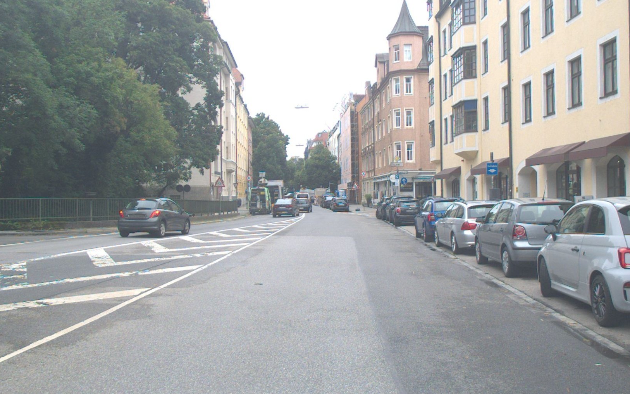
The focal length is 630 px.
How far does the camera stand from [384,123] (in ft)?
250

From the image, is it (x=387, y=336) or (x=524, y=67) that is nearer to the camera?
(x=387, y=336)

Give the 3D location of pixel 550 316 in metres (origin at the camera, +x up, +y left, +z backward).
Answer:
(-1.48, -3.08, -8.21)

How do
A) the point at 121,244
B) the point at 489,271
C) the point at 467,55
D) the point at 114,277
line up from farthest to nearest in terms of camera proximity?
the point at 467,55 → the point at 121,244 → the point at 489,271 → the point at 114,277

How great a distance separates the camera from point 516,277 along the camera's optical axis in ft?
39.1

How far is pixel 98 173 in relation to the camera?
36.6 meters

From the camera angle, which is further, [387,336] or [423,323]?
[423,323]

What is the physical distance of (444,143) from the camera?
4811 centimetres

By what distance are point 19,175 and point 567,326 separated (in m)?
30.5

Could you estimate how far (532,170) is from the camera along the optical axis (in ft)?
103

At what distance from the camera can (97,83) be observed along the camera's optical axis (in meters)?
30.0

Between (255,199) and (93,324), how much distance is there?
5531cm

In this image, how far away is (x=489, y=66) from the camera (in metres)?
36.3

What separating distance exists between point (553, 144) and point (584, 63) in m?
4.21

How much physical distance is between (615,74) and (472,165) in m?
18.2

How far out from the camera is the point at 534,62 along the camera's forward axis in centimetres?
2935

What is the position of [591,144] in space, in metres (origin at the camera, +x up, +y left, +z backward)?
(1.77, -9.87, -22.40)

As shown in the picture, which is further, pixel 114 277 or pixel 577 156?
pixel 577 156

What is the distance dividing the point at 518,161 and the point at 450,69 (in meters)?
15.5

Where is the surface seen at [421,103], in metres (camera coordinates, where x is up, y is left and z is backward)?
(9.47, -11.33, -66.60)

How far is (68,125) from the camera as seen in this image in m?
26.6

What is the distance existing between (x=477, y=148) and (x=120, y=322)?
33.8 metres

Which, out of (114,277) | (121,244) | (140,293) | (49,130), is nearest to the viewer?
(140,293)
